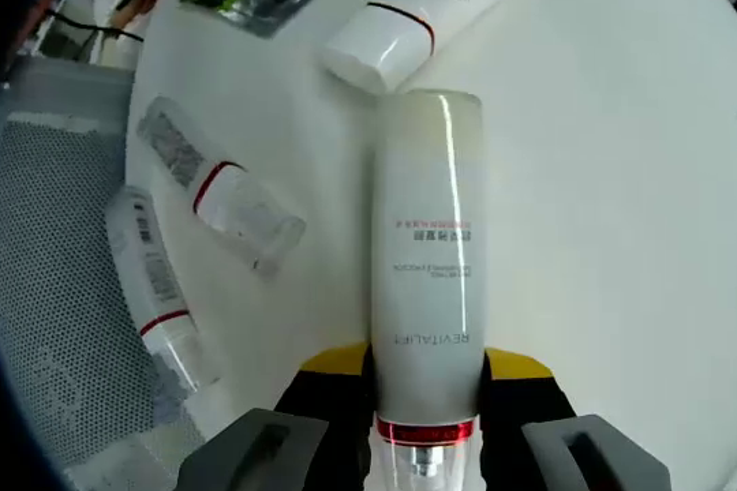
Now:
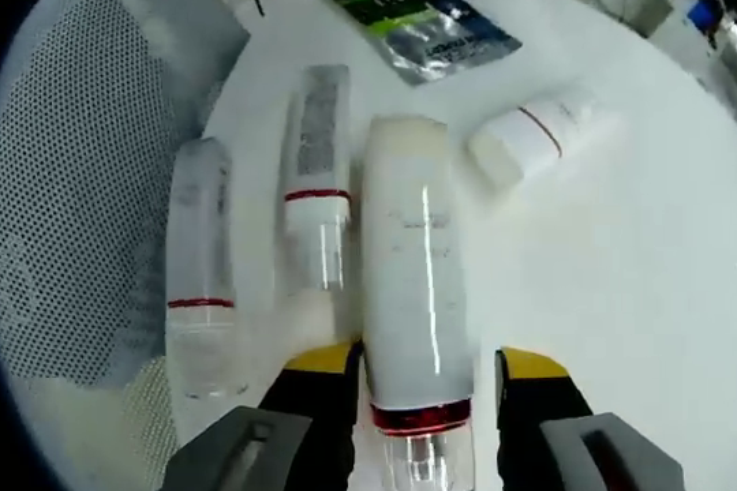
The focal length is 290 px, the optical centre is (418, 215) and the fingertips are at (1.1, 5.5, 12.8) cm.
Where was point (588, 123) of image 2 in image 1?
out of view
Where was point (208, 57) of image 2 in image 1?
[112, 108]
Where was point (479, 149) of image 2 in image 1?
[335, 65]
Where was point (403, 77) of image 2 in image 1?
[259, 33]
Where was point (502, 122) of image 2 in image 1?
[352, 27]
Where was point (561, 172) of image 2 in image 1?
[446, 53]
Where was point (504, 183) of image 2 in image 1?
[378, 92]
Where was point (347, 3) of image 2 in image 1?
out of view
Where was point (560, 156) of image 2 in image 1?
[433, 39]
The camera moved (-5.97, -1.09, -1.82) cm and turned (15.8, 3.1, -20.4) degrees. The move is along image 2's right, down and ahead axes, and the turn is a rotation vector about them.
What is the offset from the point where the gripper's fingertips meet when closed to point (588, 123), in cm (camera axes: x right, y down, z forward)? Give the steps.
In image 1: out of view, so can't triangulate
Depth by eye ≈ 17.0 cm
Right of the camera ≈ 11.9 cm
Down from the camera ≈ -6.5 cm
From the fingertips = (right, down, depth) − fingertips = (11.9, -6.5, 17.0) − (1.1, 5.5, 12.8) = (10.8, -12.0, 4.2) cm
Between the fingers? no
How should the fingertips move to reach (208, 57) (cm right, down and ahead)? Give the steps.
In image 1: (112, 108)
Lens distortion: too large to triangulate
Depth by eye ≈ 15.0 cm
Right of the camera ≈ -15.9 cm
Down from the camera ≈ -11.9 cm
From the fingertips = (right, down, depth) − fingertips = (-15.9, -11.9, 15.0) − (1.1, 5.5, 12.8) = (-17.0, -17.4, 2.2) cm
Between the fingers? no
